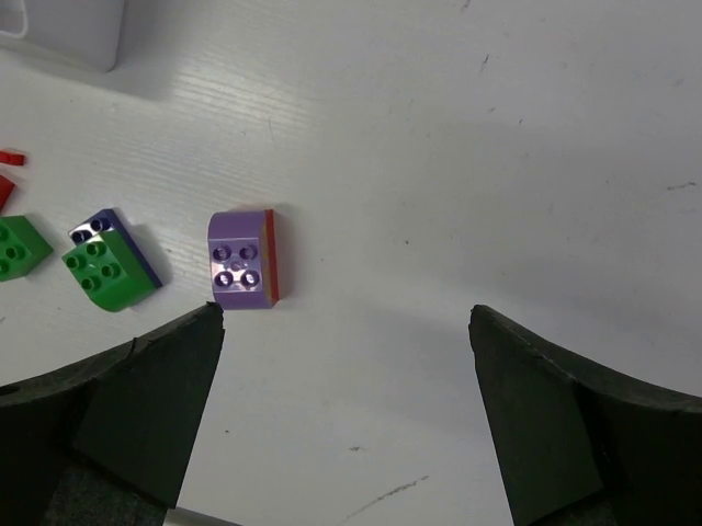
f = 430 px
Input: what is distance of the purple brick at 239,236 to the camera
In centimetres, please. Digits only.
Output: 25.3
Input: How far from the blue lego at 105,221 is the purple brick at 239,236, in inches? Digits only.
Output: 4.1
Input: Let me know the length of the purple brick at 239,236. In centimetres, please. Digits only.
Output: 5.9
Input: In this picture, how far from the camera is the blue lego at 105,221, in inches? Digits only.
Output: 11.2
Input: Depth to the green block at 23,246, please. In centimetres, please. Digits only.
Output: 28.2
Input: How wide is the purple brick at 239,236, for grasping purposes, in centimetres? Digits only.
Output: 4.0
